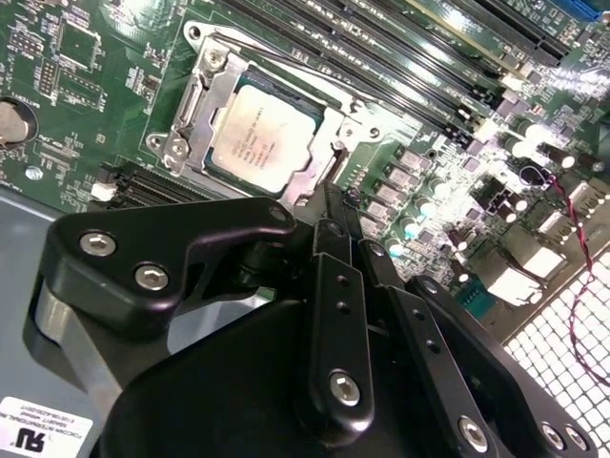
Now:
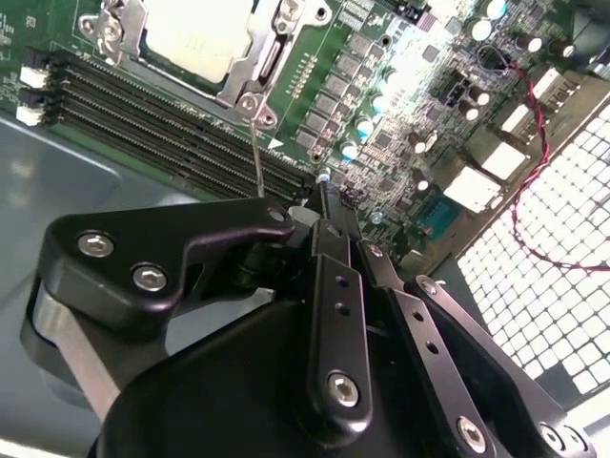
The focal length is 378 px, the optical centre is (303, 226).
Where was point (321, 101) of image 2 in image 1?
[372, 207]
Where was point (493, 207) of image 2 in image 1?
[533, 302]
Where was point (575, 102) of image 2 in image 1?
[606, 212]
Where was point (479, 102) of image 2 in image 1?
[518, 208]
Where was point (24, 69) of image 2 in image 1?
[96, 185]
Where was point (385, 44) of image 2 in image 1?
[431, 156]
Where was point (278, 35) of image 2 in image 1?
[335, 151]
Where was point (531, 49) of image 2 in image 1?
[565, 165]
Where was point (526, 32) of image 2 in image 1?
[557, 147]
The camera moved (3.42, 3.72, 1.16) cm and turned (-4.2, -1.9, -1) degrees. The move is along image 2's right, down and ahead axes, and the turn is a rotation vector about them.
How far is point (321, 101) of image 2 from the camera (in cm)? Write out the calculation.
Match in image 1: (372, 207)
Lens distortion: small
Corrected for the turn = (372, 207) rotated by (4.2, 1.9, 1) degrees = (386, 180)
Parallax in y = 180 - 101 = 79 px
Pixels from centre = 180 - 226 = -46 px
Depth = (focal length * move down - pixels from centre * move ahead) / parallax = (378 * 3.72 - (-46) * 1.16) / 79 = (1406.16 - (-53.36)) / 79 = 1459.52 / 79 = 18.5 cm
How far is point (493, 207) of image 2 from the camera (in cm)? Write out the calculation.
Match in image 1: (533, 302)
Lens distortion: small
Corrected for the turn = (533, 302) rotated by (4.2, 1.9, 1) degrees = (546, 279)
Parallax in y = 279 - 207 = 72 px
Pixels from centre = 279 - 226 = 53 px
Depth = (focal length * move down - pixels from centre * move ahead) / parallax = (378 * 3.72 - 53 * 1.16) / 72 = (1406.16 - 61.48) / 72 = 1344.68 / 72 = 18.7 cm
